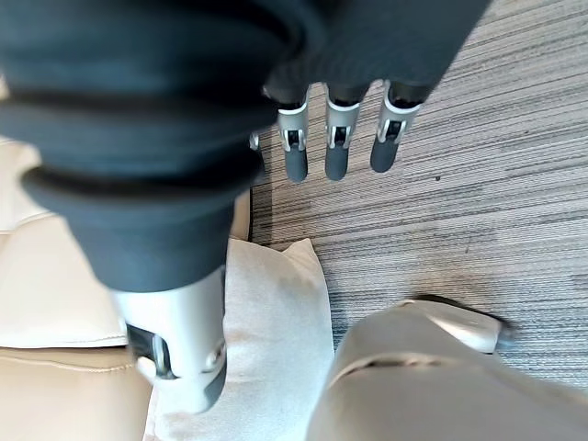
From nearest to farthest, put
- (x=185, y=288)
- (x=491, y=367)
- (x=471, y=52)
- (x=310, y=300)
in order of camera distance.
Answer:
(x=185, y=288) < (x=491, y=367) < (x=310, y=300) < (x=471, y=52)

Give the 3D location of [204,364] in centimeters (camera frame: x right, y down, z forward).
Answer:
(-2.1, 3.5, 7.9)

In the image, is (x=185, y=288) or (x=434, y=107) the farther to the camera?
(x=434, y=107)

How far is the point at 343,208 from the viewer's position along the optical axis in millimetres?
686

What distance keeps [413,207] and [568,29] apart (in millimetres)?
466

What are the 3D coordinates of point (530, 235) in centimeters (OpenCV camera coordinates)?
(45.8, 0.1, 52.8)

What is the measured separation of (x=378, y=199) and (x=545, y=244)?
0.994 feet

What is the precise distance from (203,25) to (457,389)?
161 mm

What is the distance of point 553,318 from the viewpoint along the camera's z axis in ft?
1.611

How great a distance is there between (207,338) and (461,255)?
2.027ft

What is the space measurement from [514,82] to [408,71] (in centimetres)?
74.2

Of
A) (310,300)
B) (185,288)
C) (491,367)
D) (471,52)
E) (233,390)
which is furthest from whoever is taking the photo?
(471,52)

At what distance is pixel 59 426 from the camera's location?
38.3cm

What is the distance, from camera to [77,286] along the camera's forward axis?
42.8cm

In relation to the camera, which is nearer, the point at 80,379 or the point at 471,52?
the point at 80,379

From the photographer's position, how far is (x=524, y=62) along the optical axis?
1.920 ft

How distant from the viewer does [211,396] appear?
0.306ft

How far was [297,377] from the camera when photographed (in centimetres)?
45.1

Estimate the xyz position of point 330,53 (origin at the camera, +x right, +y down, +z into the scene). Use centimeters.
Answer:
(1.0, -3.5, 5.5)

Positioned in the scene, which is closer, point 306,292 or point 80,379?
point 80,379

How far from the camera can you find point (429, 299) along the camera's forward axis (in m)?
0.575

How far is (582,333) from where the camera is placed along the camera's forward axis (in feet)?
1.544

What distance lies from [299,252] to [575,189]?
518mm
